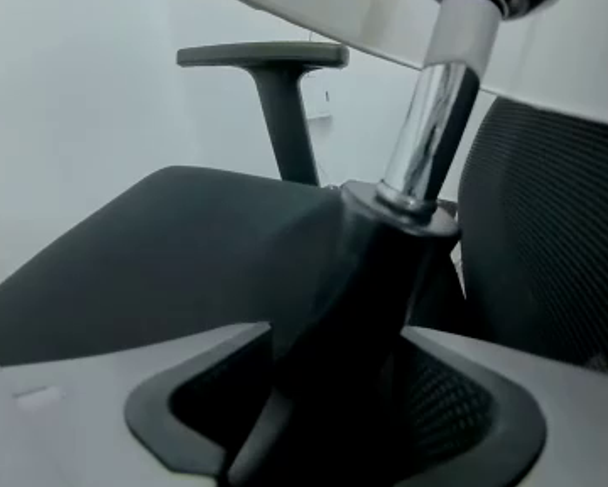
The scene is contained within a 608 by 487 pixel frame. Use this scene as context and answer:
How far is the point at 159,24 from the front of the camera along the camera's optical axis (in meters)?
0.612

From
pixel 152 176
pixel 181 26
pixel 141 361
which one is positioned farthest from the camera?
pixel 181 26

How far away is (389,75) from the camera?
83.6 centimetres

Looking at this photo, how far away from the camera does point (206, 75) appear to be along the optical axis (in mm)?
772

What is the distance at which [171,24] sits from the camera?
2.069 feet

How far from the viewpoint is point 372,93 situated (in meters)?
0.924

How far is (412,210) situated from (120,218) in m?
0.344

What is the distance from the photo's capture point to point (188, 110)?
0.800 m

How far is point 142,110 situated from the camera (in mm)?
716

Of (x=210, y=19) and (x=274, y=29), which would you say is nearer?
(x=210, y=19)

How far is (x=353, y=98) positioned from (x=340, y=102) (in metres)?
0.067

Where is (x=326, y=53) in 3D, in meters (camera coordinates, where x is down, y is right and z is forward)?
(-0.221, 0.022, 0.246)

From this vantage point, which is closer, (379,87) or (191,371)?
(191,371)

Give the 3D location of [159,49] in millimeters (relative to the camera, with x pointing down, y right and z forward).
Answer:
(-624, -512, 657)

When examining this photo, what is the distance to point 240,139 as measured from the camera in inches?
36.98

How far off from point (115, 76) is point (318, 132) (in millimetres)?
837

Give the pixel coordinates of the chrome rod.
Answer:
[441, 124]

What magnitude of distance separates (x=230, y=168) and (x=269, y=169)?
0.170 meters
